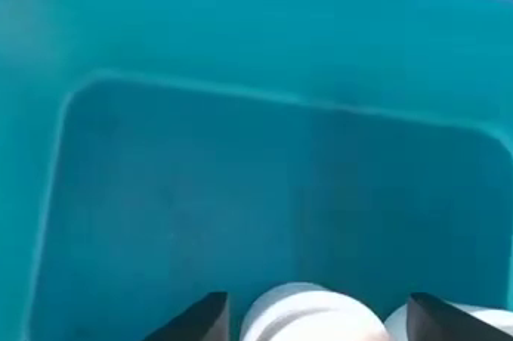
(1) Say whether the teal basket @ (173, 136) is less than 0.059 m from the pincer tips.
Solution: No
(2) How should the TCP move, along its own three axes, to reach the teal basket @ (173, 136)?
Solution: 0.049 m left, 0.029 m up, 0.077 m forward
